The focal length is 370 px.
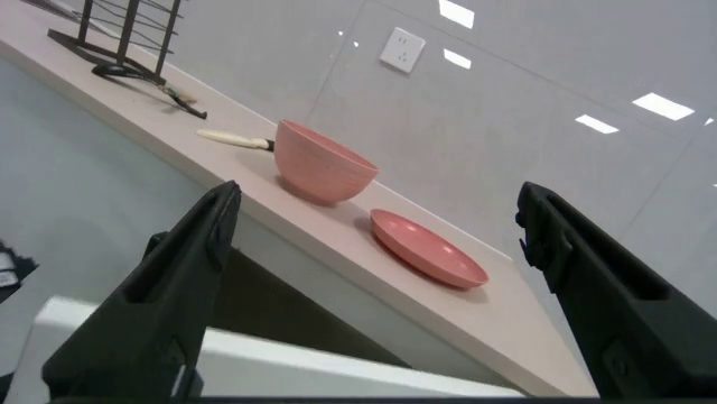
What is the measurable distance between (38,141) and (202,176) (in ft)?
0.90

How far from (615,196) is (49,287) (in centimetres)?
104.1

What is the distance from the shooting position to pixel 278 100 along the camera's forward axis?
3.338 ft

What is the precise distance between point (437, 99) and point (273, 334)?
0.69m

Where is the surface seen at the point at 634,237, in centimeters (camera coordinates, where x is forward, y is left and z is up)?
(77.9, -60.9, -7.8)

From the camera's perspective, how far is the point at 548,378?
0.992 feet

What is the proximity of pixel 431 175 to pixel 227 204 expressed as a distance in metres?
0.83

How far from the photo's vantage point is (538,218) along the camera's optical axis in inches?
4.32

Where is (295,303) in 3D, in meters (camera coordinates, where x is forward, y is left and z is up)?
(0.377, 0.063, -0.106)

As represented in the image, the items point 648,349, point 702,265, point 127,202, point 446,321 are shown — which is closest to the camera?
point 648,349

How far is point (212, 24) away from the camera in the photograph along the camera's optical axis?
1.05 metres

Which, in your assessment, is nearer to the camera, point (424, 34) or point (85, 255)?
point (85, 255)

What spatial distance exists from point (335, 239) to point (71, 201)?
0.36 metres

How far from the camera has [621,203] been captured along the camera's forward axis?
2.556ft

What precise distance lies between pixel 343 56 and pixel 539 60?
1.531ft

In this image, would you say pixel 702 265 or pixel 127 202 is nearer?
pixel 127 202

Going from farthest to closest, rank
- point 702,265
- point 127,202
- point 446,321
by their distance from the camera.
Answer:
point 702,265, point 127,202, point 446,321

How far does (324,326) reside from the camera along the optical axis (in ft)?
1.21

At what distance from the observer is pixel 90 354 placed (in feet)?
0.20

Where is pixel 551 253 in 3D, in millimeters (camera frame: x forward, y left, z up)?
(104, -57, -15)

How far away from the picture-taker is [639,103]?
748 millimetres

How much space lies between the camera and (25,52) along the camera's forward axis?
462mm

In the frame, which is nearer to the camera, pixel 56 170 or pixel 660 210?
pixel 56 170
